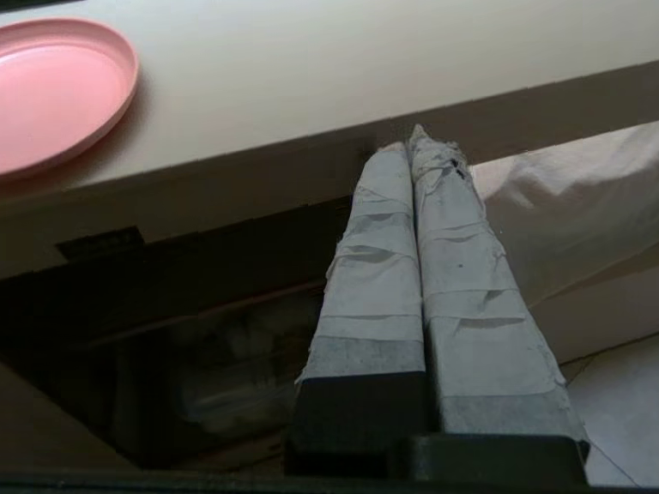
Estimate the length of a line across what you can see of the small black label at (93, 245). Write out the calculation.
Real span ≈ 6.6 cm
Opposite edges: (61, 253), (141, 235)
Span in pixels = √((141 - 61)² + (253 - 235)²) = 82 px
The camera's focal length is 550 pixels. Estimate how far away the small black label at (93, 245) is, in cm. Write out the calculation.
Depth = focal length × real span / span in pixels = 550 × 6.6 / 82 = 44.3 cm
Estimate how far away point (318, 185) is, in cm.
48.6
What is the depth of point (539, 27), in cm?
52.8
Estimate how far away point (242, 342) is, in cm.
96.6
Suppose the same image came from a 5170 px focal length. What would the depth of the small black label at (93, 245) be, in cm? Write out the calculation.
Depth = focal length × real span / span in pixels = 5170 × 6.6 / 82 = 416.1 cm
